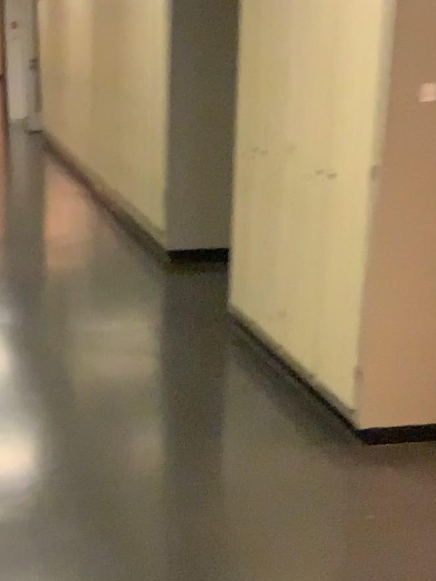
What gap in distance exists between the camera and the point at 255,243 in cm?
484

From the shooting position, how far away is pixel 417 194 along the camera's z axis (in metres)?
3.56

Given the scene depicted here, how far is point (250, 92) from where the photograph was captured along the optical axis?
483 cm

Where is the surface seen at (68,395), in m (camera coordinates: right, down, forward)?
(-0.60, 0.42, 4.14)

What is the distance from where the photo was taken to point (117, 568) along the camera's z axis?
2.81 m

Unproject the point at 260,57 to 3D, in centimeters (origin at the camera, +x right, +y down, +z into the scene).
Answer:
(18, -101, 467)

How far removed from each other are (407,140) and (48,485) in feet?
5.30

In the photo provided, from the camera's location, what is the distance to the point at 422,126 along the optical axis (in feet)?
11.5

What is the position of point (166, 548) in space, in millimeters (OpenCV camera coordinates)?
(-143, 733, 2925)

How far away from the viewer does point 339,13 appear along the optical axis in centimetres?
375

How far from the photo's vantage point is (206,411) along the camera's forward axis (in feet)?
13.2

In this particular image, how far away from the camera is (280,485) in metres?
3.37

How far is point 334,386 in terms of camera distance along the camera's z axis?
386 centimetres
